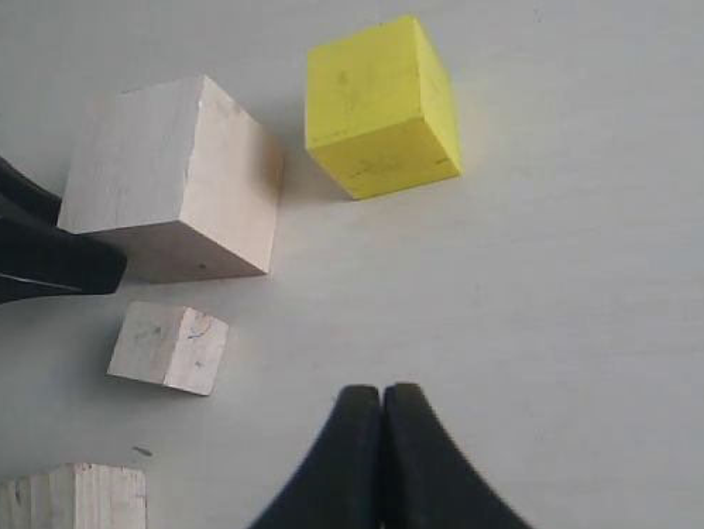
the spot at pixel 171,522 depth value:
36 cm
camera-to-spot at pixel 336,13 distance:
44 cm
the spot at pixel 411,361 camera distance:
34 cm
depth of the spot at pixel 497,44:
38 cm
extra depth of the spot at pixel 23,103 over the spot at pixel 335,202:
16 cm
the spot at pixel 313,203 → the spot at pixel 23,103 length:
29 cm
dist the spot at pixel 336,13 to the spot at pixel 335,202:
13 cm
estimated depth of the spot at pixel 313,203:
39 cm
